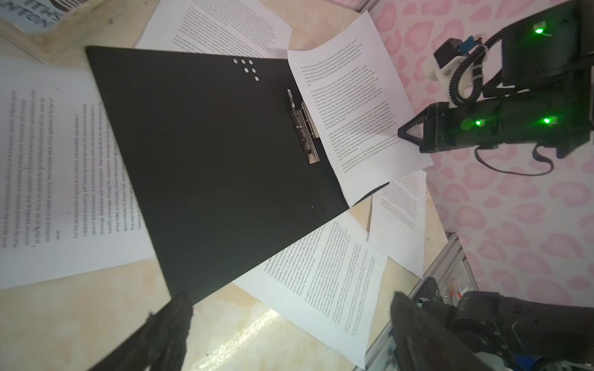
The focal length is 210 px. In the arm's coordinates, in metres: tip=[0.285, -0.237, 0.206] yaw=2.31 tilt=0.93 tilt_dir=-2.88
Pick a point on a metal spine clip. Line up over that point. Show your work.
Metal spine clip: pixel (300, 115)
Going straight down, the gripper lands at: (202, 278)
Offset right in the picture: about 0.141 m
Offset up in the picture: about 0.265 m
Picture right, in the arm's axes = (cos(yaw), sin(yaw)) = (cos(2.31), sin(2.31)) = (-0.674, 0.739)
Picture up, in the arm's axes = (-sin(yaw), cos(yaw)) = (-0.739, -0.674)
Move = offset right * picture right + offset up * picture up = 0.141 * (-0.674, 0.739) + 0.265 * (-0.739, -0.674) = (-0.291, -0.074) m
New position = tip + move = (0.285, -0.237) + (-0.291, -0.074) = (-0.006, -0.311) m
Distance to move = sqrt((-0.291)^2 + (-0.074)^2) = 0.300 m
Lined up already (within 0.02 m)? 0.300 >= 0.02, so no
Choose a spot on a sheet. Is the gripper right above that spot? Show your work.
Sheet: pixel (349, 84)
Going straight down, the gripper lands at: (202, 278)
Offset right in the picture: about 0.230 m
Offset up in the picture: about 0.336 m
Picture right, in the arm's axes = (cos(yaw), sin(yaw)) = (cos(2.31), sin(2.31)) = (-0.674, 0.739)
Picture up, in the arm's axes = (-sin(yaw), cos(yaw)) = (-0.739, -0.674)
Move = offset right * picture right + offset up * picture up = 0.230 * (-0.674, 0.739) + 0.336 * (-0.739, -0.674) = (-0.403, -0.056) m
New position = tip + move = (0.285, -0.237) + (-0.403, -0.056) = (-0.118, -0.293) m
Distance to move = sqrt((-0.403)^2 + (-0.056)^2) = 0.407 m
Lined up (within 0.02 m)? 0.407 >= 0.02, so no
